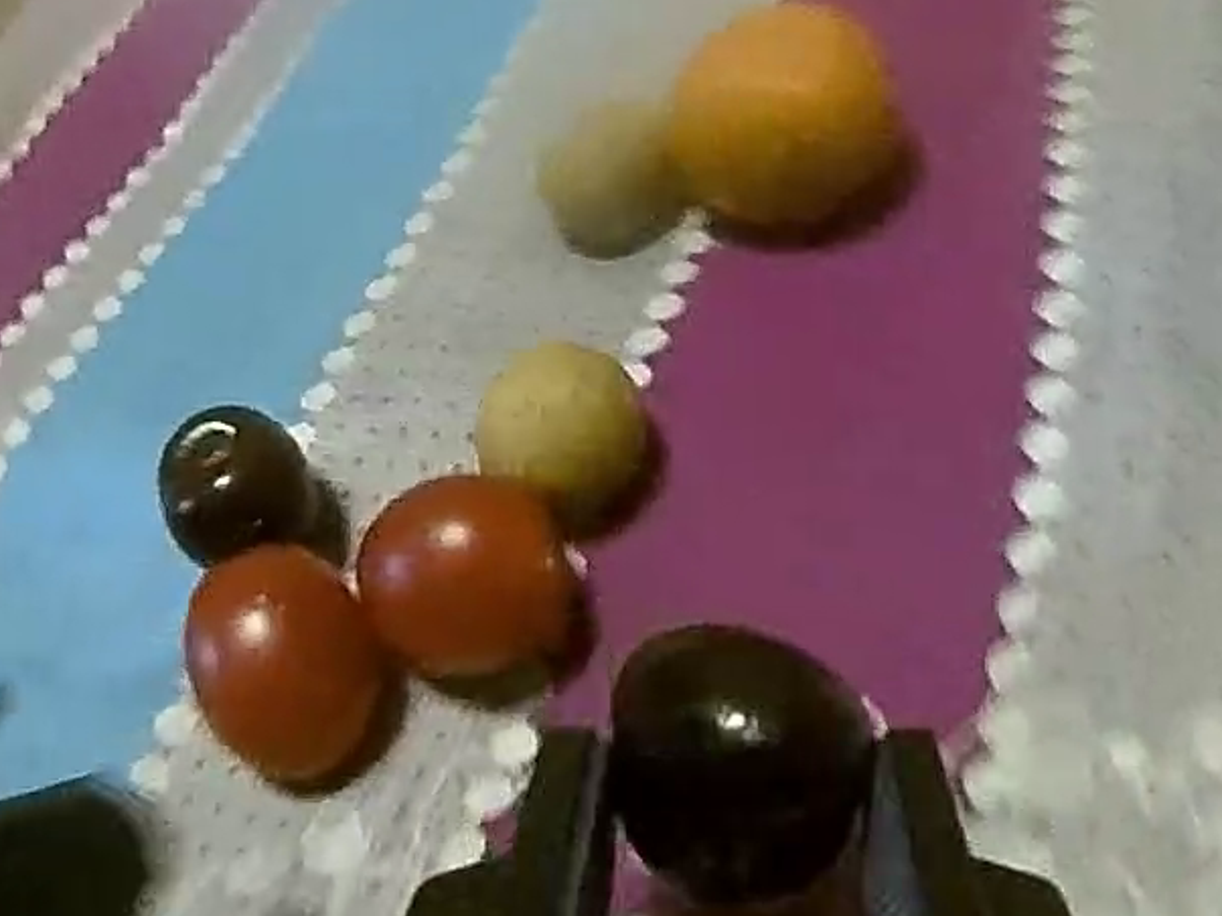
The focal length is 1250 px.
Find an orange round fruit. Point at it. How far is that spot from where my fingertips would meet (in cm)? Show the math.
Where the fingertips would meet: pixel (730, 820), depth ~ 12.9 cm
Orange round fruit: pixel (791, 126), depth ~ 20.1 cm
Ahead = object depth - fingertip depth = 20.1 - 12.9 = 7.2 cm
Right of the fingertips ~ 1.1 cm
Down from the fingertips ~ -9.5 cm
Distance = sqrt(ahead**2 + right**2 + down**2) = sqrt(7.2**2 + 1.1**2 + (-9.5)**2) = 12.0 cm
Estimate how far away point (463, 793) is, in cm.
16.5
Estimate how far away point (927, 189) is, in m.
0.21
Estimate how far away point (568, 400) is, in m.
0.18
